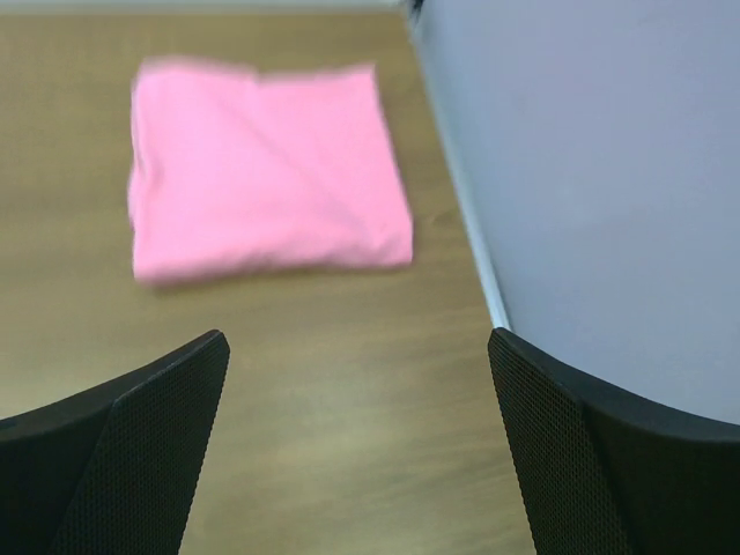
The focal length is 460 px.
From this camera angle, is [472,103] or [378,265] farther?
[472,103]

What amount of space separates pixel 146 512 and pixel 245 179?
335mm

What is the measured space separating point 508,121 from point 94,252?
36.8 centimetres

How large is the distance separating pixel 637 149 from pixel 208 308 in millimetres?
324

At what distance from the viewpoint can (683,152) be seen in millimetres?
260

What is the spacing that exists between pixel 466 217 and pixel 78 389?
34.3 centimetres

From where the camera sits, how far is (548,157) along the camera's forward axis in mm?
367

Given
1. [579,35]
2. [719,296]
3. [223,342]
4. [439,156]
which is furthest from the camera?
[439,156]

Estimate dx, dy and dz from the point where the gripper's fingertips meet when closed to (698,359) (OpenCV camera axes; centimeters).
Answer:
(18.8, 2.4, 10.3)

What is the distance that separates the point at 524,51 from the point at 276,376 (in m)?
0.339

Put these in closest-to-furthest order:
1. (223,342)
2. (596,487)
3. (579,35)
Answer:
1. (596,487)
2. (223,342)
3. (579,35)

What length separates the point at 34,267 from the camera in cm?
34.9

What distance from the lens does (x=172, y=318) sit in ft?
1.152

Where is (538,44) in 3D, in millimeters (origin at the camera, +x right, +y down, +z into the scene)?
(136, -194, 372)

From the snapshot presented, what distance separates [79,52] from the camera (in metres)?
0.426

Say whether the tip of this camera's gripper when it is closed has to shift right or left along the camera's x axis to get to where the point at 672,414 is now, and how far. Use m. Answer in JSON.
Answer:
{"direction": "right", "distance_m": 0.058}

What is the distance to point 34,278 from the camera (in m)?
0.346

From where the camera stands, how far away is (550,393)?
100mm

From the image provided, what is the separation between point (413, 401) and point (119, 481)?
0.941 feet

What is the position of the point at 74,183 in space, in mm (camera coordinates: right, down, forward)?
(-249, -82, 378)

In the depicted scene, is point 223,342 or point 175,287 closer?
point 223,342

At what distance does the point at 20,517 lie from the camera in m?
0.065

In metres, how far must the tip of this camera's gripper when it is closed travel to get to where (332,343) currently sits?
0.219

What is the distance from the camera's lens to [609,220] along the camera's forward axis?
312 millimetres

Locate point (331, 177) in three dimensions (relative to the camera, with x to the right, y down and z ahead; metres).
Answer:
(-0.037, -0.094, 0.414)

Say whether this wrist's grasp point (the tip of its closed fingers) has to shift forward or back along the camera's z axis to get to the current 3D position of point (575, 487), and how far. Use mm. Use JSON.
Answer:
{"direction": "back", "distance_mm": 61}

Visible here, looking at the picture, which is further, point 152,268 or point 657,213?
point 152,268
